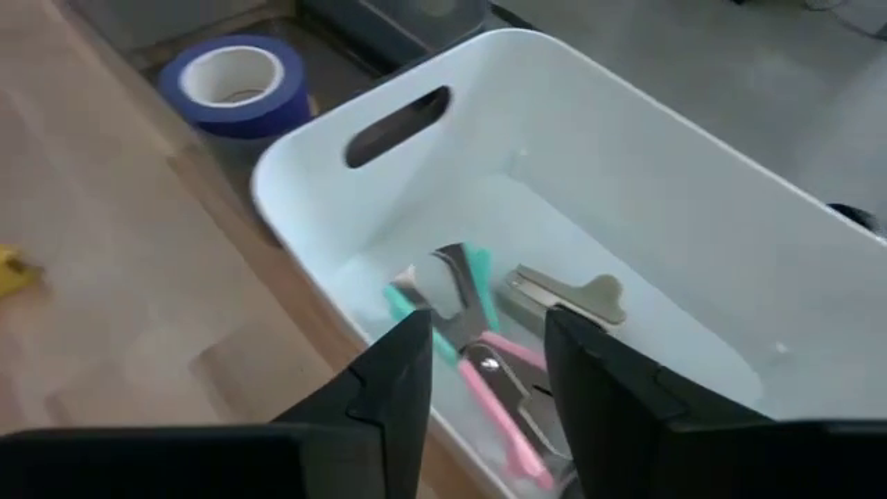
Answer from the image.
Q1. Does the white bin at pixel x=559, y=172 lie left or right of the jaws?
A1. right

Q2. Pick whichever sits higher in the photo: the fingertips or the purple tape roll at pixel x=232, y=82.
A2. the purple tape roll at pixel x=232, y=82

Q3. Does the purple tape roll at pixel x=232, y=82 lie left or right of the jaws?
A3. left

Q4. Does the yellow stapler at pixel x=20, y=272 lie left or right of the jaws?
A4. left

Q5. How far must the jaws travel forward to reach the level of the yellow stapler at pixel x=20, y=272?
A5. 8.3 cm

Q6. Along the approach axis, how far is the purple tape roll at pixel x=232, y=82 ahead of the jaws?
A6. 13.7 cm

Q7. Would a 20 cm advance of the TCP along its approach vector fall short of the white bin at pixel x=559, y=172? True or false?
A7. false

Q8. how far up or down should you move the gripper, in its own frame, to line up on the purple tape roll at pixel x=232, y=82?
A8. up: 5.6 cm

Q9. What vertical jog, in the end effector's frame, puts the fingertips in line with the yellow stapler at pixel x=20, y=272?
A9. down: 2.2 cm

